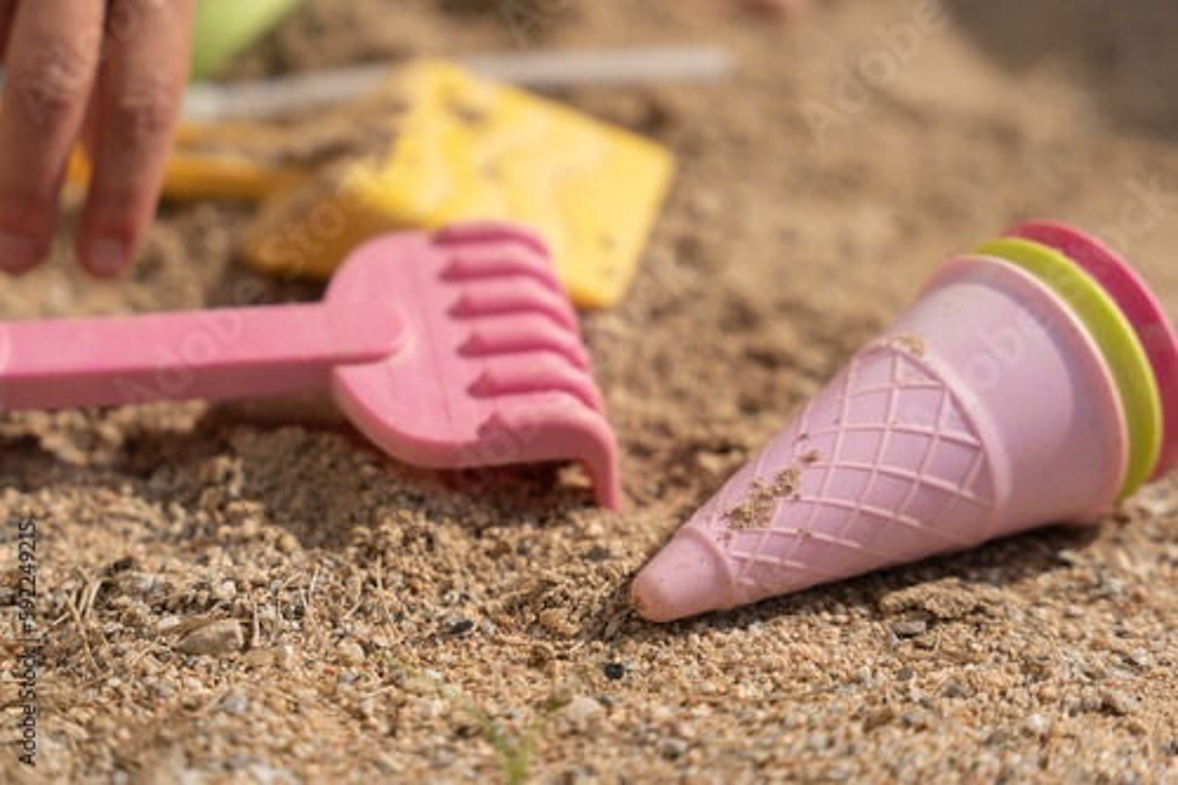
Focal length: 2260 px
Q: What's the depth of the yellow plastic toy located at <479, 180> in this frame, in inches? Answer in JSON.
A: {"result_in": 25.2}
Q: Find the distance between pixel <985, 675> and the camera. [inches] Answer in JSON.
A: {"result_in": 19.3}
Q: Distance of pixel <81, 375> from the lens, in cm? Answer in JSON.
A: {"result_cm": 53.0}
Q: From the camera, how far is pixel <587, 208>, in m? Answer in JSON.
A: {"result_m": 0.652}
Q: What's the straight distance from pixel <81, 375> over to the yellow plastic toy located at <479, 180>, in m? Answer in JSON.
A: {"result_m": 0.151}
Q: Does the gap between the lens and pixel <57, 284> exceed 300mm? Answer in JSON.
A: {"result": true}
